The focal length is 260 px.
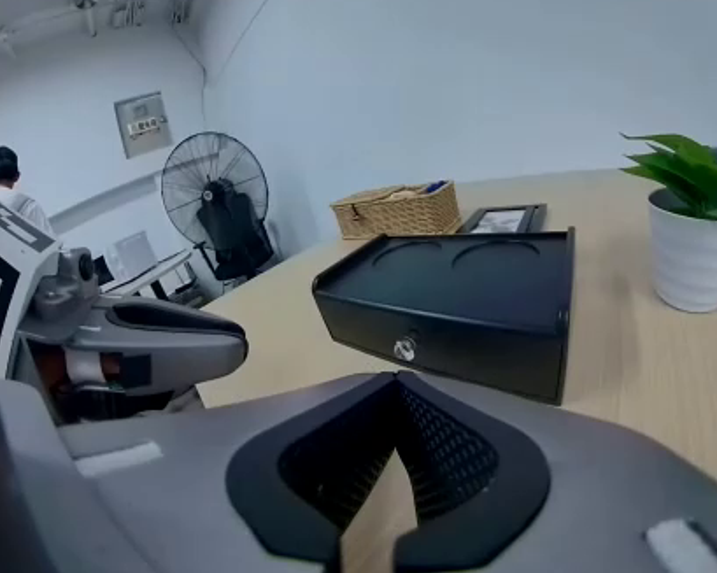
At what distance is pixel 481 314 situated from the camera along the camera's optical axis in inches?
6.56

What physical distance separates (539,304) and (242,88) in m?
2.300

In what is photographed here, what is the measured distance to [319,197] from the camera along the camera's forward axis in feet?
5.293

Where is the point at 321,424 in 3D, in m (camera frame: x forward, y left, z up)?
(0.070, 0.011, -0.038)

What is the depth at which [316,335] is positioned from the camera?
34.3 cm

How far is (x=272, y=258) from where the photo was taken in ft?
8.771

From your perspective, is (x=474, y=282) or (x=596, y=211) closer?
(x=474, y=282)

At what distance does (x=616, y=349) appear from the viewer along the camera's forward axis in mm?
155

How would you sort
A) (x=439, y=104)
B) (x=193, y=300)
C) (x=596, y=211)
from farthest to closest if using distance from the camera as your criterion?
(x=193, y=300)
(x=439, y=104)
(x=596, y=211)

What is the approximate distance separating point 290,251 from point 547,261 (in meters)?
2.308

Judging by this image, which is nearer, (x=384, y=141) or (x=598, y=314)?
(x=598, y=314)

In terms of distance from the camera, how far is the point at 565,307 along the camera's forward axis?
12.9 cm

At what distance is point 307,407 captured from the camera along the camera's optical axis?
0.263ft

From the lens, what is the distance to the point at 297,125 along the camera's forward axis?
141.0 cm

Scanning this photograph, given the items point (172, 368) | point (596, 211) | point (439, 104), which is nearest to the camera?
point (172, 368)

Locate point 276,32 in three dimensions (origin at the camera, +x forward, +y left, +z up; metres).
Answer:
(1.117, 0.545, 1.431)

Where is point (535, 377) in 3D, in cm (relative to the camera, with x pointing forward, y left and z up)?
(15.1, -11.4, -6.5)

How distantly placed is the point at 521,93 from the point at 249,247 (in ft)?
7.339

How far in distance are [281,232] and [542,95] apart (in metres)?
2.110

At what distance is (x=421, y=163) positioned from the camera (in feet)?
3.272

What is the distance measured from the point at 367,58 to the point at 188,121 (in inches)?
85.78

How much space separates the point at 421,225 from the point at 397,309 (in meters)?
0.352

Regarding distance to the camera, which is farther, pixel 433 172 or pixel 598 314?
pixel 433 172
